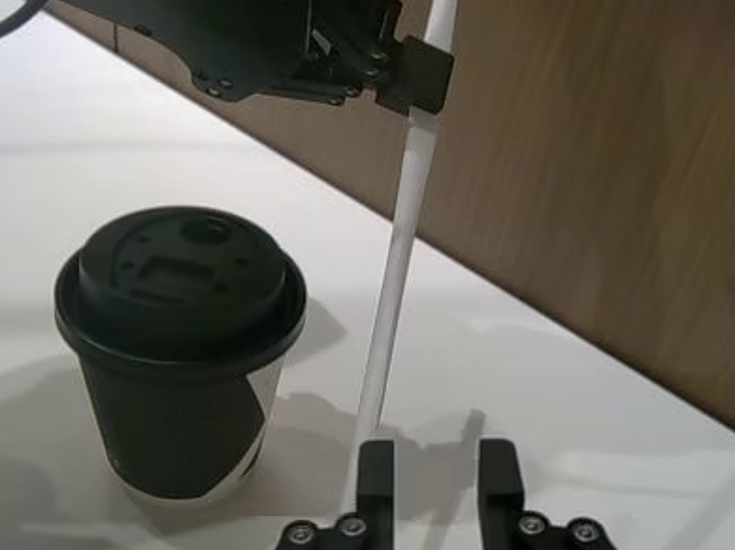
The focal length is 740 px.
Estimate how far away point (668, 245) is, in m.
0.391
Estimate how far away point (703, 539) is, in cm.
34.4
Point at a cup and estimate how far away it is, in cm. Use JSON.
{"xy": [179, 300], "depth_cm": 24.8}
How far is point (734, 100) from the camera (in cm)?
34.2
